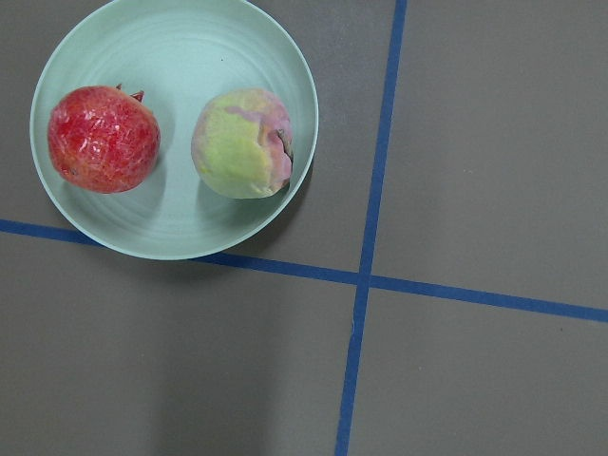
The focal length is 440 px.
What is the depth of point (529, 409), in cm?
35.1
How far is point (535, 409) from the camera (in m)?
0.351
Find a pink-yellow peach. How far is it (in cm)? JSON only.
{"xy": [242, 142], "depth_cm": 30.1}
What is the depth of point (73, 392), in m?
0.349
